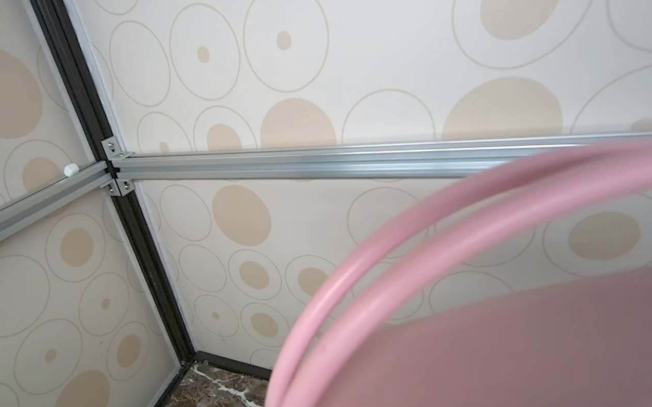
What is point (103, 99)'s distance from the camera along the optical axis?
0.505m

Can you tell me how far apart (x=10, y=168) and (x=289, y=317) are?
1.563ft

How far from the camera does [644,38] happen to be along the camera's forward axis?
0.340m

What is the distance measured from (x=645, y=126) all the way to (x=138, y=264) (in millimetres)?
712

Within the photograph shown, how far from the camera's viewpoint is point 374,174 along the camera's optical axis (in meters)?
0.419

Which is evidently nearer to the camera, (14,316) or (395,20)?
(395,20)

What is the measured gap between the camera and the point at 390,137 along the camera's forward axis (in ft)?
1.402

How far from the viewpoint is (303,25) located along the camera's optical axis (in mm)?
396

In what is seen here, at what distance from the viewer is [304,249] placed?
0.537m

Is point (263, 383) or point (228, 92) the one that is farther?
point (263, 383)

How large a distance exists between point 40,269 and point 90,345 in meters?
0.157

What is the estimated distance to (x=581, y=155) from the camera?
0.076m

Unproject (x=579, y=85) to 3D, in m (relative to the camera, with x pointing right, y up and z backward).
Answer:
(0.226, 0.097, -0.364)

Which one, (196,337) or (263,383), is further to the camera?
(196,337)

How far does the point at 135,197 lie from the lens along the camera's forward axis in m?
0.574

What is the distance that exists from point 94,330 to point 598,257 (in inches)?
28.17

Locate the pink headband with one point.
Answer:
(478, 379)

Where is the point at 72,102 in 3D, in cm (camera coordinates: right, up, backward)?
(-38.9, 14.5, -48.7)
